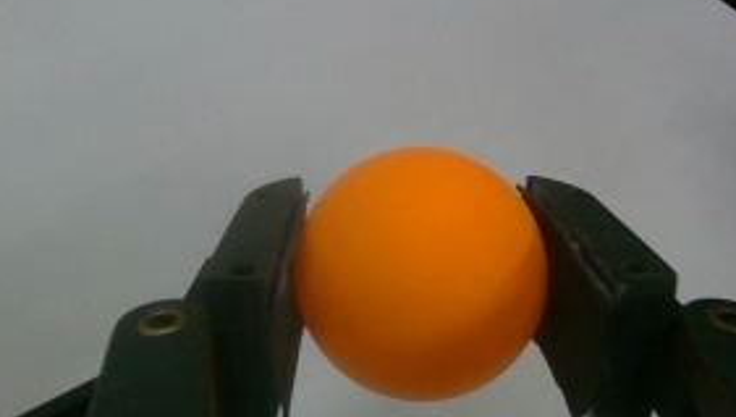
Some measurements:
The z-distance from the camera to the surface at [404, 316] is seven centimetres.
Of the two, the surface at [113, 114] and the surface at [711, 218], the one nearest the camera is the surface at [113, 114].
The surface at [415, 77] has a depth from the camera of thirty-two centimetres.
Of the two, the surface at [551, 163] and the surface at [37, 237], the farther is the surface at [551, 163].
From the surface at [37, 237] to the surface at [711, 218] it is thirty-three centimetres.
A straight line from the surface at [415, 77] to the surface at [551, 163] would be nine centimetres long.
